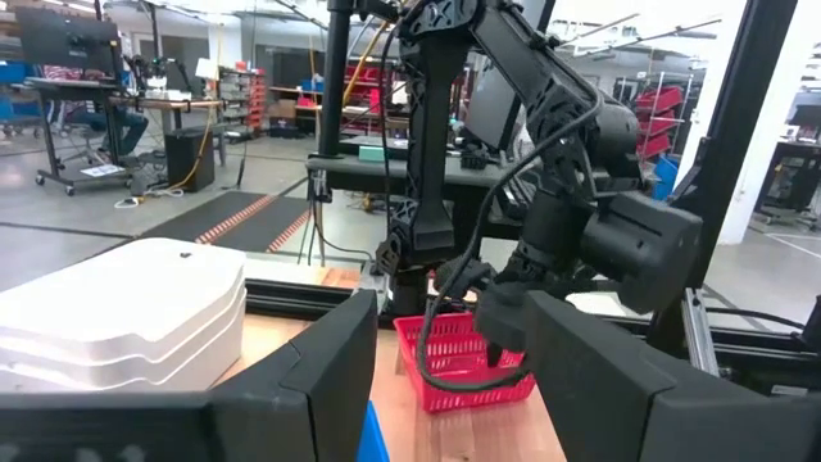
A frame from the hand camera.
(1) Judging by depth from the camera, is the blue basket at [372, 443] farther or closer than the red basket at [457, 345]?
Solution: Closer
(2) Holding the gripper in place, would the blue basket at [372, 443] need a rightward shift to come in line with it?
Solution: Yes
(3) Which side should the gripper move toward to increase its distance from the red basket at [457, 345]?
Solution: Left
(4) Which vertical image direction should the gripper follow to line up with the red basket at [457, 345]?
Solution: Down
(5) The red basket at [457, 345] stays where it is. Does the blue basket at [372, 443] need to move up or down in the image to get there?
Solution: Up
